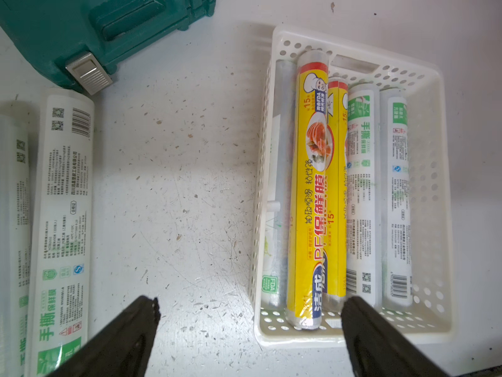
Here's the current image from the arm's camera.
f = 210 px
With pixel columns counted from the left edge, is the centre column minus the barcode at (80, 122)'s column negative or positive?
Positive.
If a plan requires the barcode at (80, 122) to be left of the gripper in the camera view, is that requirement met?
Yes.
